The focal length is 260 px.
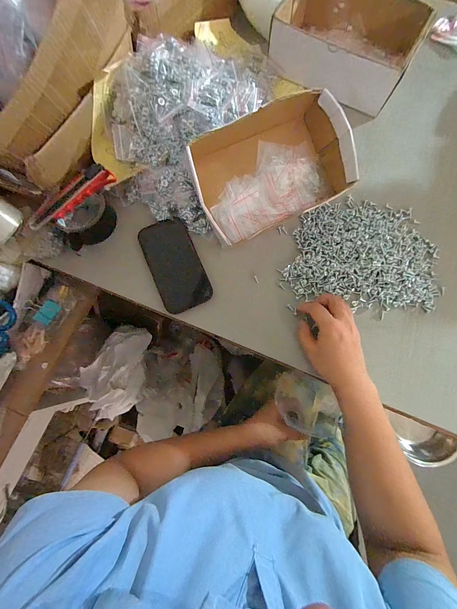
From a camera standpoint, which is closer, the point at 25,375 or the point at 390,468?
the point at 390,468

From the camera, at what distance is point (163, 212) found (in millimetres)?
451

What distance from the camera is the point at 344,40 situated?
50.9 cm

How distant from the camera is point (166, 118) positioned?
414 millimetres

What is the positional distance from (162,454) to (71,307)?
0.32m

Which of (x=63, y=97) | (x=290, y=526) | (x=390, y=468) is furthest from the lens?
(x=63, y=97)

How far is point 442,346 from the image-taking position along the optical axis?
40.4cm

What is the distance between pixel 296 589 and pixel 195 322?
304 millimetres

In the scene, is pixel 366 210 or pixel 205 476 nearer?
pixel 205 476

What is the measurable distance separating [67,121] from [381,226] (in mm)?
523

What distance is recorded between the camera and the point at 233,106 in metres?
0.42

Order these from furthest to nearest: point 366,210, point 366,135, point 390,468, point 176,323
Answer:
point 176,323
point 366,135
point 366,210
point 390,468

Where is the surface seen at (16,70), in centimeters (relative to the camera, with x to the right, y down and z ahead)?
(-25.6, -28.5, 30.9)

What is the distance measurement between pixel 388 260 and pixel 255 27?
588mm

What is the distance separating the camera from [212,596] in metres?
0.21

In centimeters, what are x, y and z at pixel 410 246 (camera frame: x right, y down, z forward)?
(30.3, -9.8, 42.3)

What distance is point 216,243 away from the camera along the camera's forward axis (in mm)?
448

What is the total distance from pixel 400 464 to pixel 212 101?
58.8 centimetres

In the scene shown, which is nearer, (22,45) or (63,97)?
(22,45)

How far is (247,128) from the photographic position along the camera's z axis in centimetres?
42.8

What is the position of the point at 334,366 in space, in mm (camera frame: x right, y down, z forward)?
(141, 80, 347)

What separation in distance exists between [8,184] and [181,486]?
0.47 metres

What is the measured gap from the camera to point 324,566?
0.813 feet
